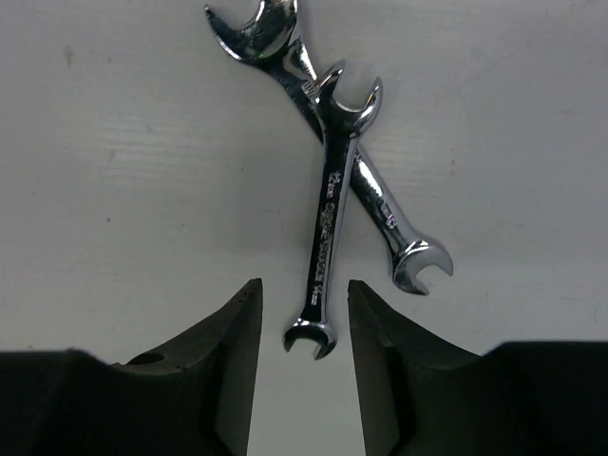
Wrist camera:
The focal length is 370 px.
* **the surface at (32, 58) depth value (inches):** 5.3
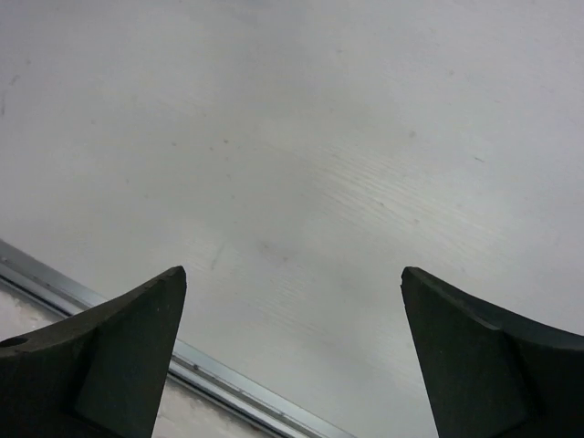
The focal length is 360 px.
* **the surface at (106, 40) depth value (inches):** 13.6
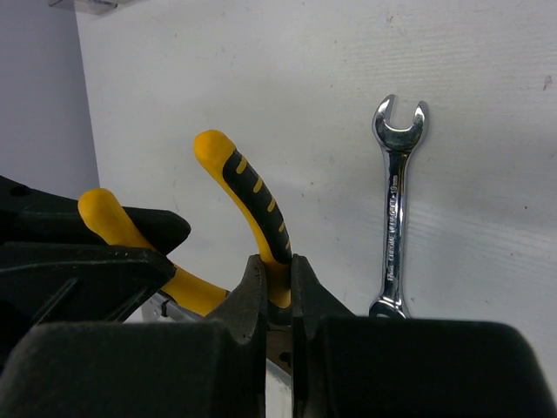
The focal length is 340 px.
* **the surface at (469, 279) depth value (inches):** 8.8
